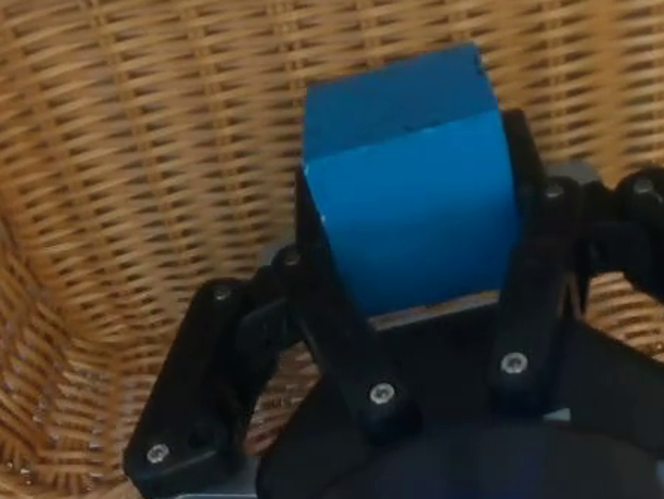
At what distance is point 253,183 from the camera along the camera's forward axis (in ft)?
0.957

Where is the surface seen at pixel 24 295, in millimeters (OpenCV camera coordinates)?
(-103, 15, 301)

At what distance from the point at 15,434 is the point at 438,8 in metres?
0.188

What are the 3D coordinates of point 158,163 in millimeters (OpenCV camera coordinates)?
(-54, -27, 285)

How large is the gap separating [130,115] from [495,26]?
0.362ft

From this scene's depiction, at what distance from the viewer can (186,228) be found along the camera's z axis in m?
0.298

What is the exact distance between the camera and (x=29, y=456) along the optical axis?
0.295 m

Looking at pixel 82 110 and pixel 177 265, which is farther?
pixel 177 265

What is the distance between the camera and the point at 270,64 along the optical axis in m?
0.270

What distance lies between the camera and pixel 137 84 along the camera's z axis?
0.269 m

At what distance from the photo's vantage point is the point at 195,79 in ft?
0.884

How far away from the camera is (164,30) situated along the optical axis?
0.262 m

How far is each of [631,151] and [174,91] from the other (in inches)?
5.61

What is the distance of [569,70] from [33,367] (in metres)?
0.196

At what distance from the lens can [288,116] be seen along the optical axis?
27.7 centimetres

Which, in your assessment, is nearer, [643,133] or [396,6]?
[396,6]

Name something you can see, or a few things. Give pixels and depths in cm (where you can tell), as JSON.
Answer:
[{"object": "weave", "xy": [70, 230], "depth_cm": 29.7}, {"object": "cube", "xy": [414, 185]}]

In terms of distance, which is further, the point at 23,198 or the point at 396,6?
the point at 23,198
